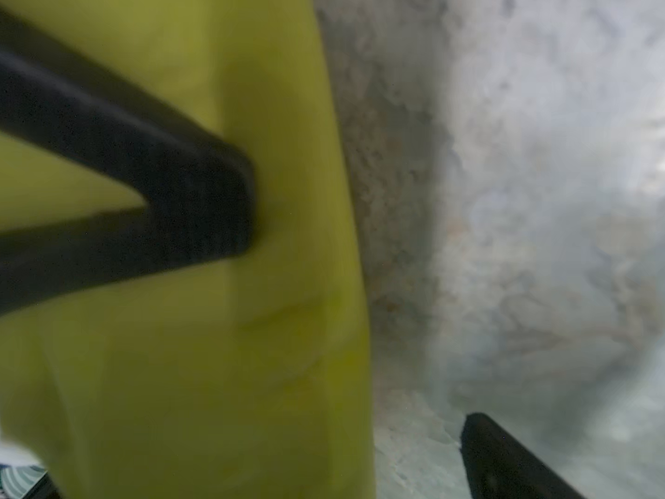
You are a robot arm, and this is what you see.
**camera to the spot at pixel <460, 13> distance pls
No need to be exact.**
Roughly 6cm from the viewpoint.

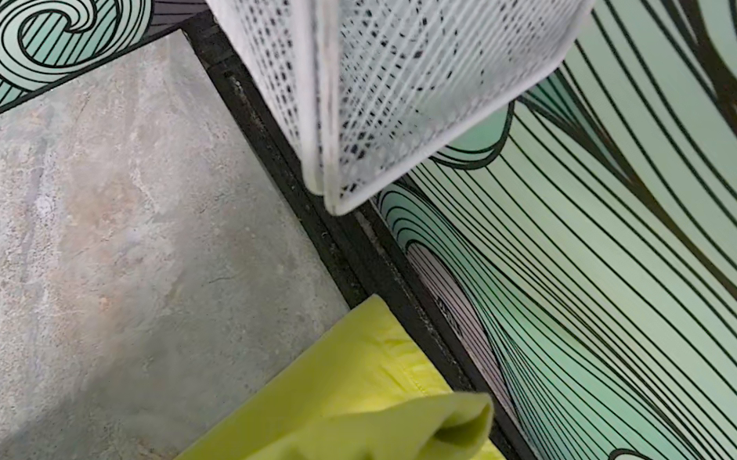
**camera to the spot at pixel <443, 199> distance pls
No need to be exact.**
Roughly 34cm from the viewpoint.

